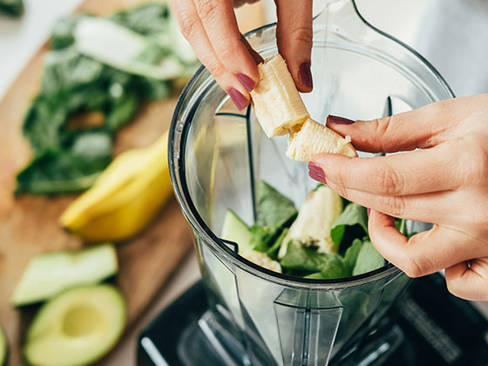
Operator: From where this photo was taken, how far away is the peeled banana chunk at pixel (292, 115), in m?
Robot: The distance from the camera to the peeled banana chunk at pixel (292, 115) is 0.459 m.
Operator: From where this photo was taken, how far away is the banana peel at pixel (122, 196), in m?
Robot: The distance from the camera to the banana peel at pixel (122, 196) is 0.689 m.
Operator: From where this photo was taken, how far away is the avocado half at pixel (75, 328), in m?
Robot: The distance from the camera to the avocado half at pixel (75, 328) is 0.664 m.
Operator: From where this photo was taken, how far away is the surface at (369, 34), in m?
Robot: The distance from the camera to the surface at (369, 34) is 0.509 m.
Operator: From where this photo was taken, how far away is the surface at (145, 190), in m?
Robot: The distance from the camera to the surface at (145, 190) is 0.694 m.
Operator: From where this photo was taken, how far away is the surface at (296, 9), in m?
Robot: The distance from the camera to the surface at (296, 9) is 0.483 m.
